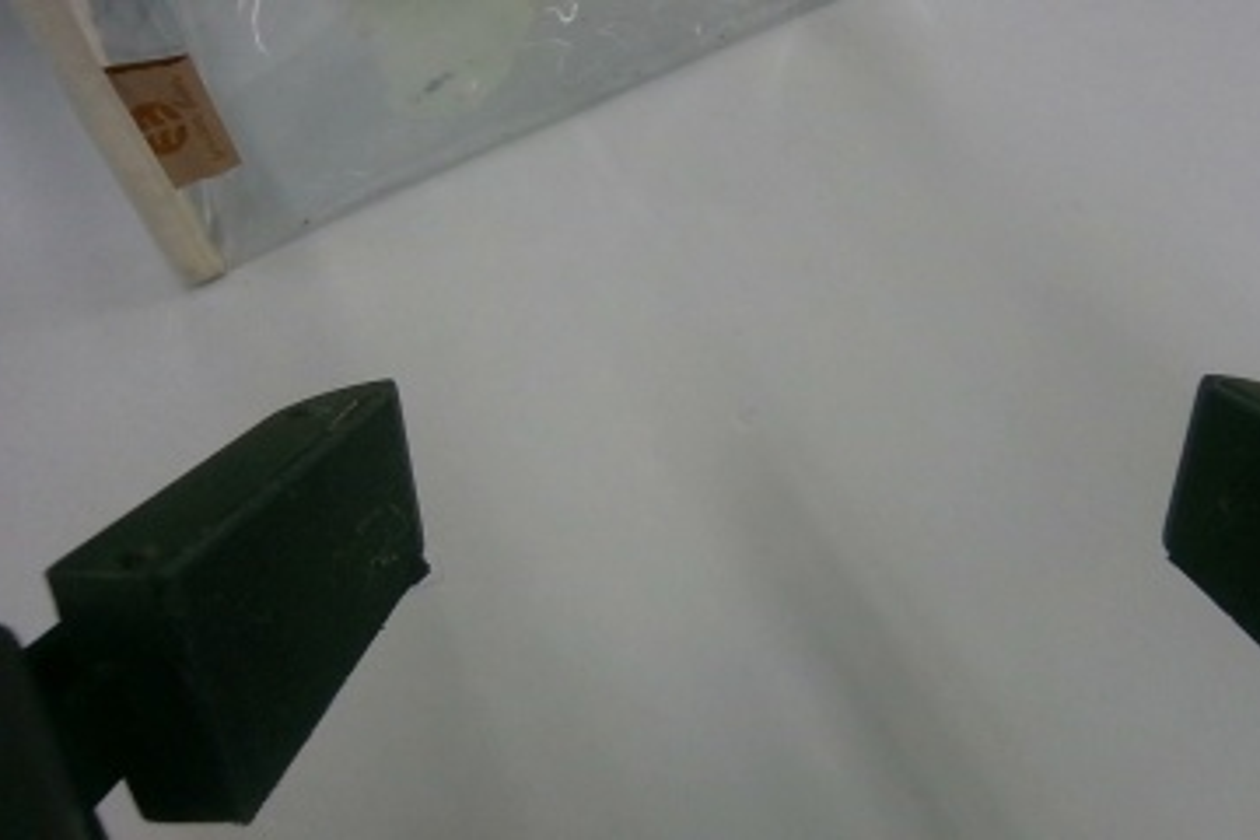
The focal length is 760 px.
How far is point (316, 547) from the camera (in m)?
0.070
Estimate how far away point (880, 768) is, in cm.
16.0
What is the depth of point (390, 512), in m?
0.082
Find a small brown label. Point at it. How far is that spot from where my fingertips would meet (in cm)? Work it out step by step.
Where the fingertips would meet: pixel (796, 478), depth ≈ 11.2 cm
Small brown label: pixel (159, 85), depth ≈ 17.6 cm
Forward = object depth - fingertip depth = 17.6 - 11.2 = 6.4 cm
Right of the fingertips ≈ -14.3 cm
Down from the fingertips ≈ -8.7 cm
Distance = √(forward² + right² + down²) = √(6.4² + (-14.3)² + (-8.7)²) = 17.9 cm
